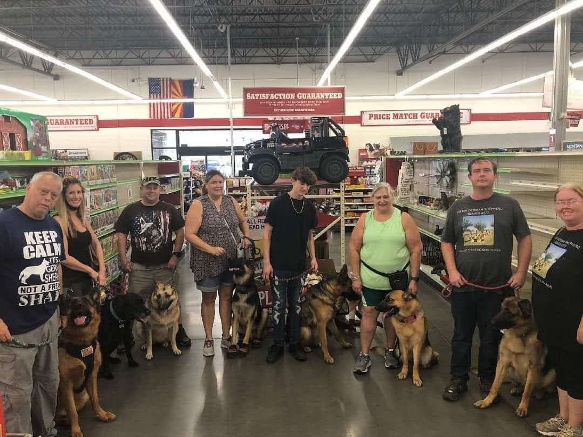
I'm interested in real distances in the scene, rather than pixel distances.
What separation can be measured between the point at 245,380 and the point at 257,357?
0.47 metres

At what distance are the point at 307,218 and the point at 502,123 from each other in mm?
15922

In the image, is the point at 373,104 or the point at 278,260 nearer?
the point at 278,260

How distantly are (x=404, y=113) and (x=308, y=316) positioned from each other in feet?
41.1

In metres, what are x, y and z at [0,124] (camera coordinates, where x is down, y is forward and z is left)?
(-0.85, 3.87, 2.64)

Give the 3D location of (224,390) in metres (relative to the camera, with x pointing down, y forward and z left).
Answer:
(1.43, 3.54, 0.55)

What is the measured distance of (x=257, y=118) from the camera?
1653cm

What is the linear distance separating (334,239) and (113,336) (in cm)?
815

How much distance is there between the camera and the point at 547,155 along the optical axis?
381cm

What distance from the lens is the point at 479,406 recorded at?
3154mm

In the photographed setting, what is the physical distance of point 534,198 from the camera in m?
4.55

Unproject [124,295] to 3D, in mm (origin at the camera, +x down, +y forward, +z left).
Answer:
(677, 3748, 1466)

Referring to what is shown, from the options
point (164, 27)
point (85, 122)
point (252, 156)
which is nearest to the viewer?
point (252, 156)

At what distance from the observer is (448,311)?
5469 millimetres

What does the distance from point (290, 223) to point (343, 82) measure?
575 inches

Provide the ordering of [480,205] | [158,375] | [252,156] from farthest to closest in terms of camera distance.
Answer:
1. [252,156]
2. [158,375]
3. [480,205]

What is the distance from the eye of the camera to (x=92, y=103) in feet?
54.9

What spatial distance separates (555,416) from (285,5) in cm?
1128

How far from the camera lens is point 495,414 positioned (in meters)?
3.07

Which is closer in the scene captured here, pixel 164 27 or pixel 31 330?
pixel 31 330

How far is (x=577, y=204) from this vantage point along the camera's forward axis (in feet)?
7.82

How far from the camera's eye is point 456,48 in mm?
16891
